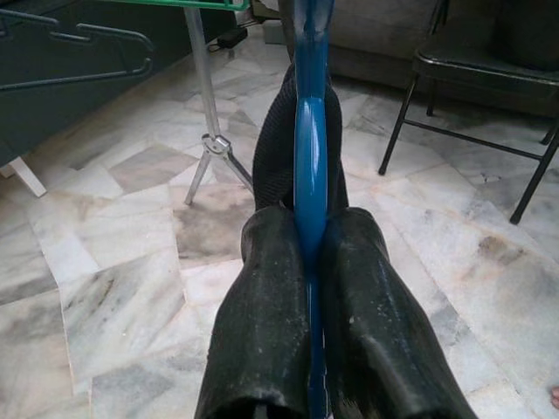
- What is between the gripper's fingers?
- A long, glossy blue object.
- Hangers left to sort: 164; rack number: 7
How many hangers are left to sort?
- 164 hangers
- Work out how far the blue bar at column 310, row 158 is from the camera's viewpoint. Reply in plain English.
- The depth of the blue bar at column 310, row 158 is 8.9 cm.
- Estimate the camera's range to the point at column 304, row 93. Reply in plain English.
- Seen from the camera, the point at column 304, row 93 lies at a depth of 9.7 cm.
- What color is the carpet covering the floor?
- It's not carpet; it's pale marble-like tile.
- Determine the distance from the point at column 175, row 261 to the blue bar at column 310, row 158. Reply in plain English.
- Measured in 3D, the distance from the point at column 175, row 261 to the blue bar at column 310, row 158 is 98.8 cm.
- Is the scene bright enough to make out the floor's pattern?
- Yes, the floor is well lit.
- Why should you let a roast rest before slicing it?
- Resting helps the meat keep more of its juices when it's cut.
